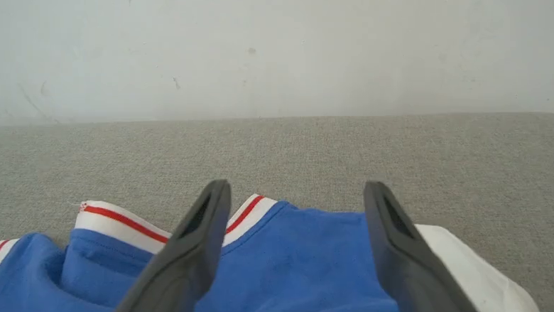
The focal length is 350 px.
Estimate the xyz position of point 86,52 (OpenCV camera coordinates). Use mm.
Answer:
(-279, -152, 524)

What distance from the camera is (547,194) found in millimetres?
275

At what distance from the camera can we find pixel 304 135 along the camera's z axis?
377mm

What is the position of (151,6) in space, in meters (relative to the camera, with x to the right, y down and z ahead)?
(-0.166, -0.199, 0.468)

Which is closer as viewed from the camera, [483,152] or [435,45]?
[483,152]

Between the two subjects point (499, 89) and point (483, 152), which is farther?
point (499, 89)

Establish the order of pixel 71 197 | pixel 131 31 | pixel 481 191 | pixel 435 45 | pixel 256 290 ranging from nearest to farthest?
pixel 256 290
pixel 481 191
pixel 71 197
pixel 435 45
pixel 131 31

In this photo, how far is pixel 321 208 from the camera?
0.901 ft

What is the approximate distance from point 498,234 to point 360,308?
0.136m

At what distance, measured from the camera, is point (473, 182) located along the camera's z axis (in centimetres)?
29.0

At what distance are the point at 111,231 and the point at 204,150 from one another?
0.141m

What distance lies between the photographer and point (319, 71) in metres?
0.497

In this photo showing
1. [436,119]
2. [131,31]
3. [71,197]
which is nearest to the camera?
[71,197]

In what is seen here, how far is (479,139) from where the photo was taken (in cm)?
34.7

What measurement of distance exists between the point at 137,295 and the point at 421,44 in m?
0.475

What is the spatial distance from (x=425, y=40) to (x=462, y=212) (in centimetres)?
27.7

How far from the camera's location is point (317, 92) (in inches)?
20.40

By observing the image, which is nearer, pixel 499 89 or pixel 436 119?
pixel 436 119

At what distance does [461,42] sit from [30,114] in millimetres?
685

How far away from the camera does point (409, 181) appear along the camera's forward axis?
0.296 m

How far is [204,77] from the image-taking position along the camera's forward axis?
0.526 meters

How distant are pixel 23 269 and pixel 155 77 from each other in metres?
0.357

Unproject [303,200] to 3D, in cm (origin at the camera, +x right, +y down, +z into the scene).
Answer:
(2.1, 3.6, 28.3)
